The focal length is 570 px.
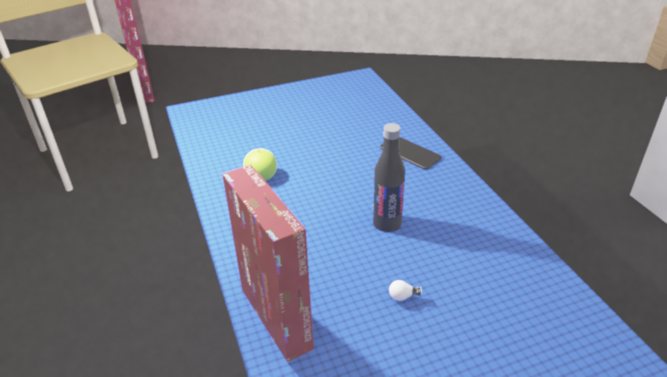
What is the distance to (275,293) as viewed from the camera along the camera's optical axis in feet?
2.76

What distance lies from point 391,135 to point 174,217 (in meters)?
1.42

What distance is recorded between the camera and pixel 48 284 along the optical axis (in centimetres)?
196.7

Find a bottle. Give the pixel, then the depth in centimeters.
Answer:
(389, 183), 109.1 centimeters

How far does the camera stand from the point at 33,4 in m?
2.33

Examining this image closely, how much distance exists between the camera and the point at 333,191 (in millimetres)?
1279

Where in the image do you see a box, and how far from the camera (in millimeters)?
(270,260), 804 millimeters

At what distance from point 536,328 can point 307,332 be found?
1.274 ft

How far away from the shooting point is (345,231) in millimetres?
1172

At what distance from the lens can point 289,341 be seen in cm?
89.5

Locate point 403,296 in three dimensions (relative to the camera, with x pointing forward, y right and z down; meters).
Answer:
(1.003, 0.122, 0.189)

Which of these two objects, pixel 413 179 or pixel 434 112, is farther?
pixel 434 112

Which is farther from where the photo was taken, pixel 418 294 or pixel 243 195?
pixel 418 294

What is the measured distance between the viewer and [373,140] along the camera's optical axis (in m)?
1.44

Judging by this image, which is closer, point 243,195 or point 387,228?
point 243,195

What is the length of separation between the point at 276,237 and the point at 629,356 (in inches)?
23.91

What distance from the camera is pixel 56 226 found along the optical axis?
2208 mm

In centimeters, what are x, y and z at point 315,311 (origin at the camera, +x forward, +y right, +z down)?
(100.7, -3.2, 21.6)

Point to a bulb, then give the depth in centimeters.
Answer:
(403, 290), 100.1 centimeters

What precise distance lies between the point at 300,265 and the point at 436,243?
1.346 ft

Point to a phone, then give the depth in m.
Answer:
(417, 154), 1.373 m
